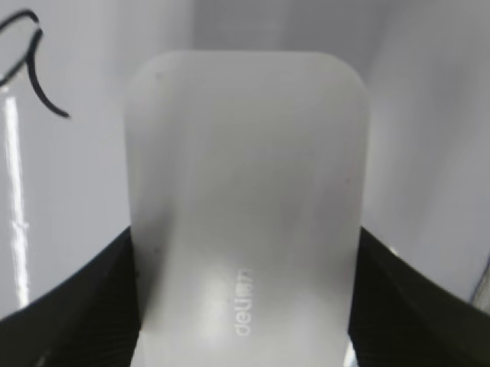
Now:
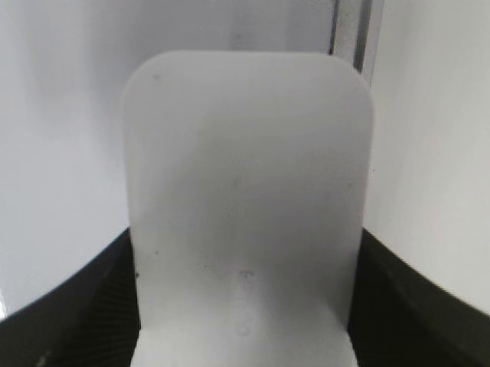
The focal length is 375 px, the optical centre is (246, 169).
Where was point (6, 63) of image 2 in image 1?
out of view
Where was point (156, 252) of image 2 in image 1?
moved
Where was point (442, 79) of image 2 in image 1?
out of view
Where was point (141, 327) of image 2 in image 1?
moved
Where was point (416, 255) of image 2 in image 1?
out of view
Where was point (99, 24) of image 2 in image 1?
out of view
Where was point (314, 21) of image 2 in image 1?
out of view
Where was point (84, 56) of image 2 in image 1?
out of view
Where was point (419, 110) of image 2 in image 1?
out of view
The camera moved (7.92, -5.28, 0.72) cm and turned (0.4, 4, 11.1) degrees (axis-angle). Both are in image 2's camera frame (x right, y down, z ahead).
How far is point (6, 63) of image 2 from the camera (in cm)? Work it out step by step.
Match in image 1: out of view, so can't triangulate
Depth ≈ 14.4 cm
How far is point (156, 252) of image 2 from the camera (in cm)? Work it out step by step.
Match in image 1: it moved, so can't triangulate
Depth ≈ 10.1 cm
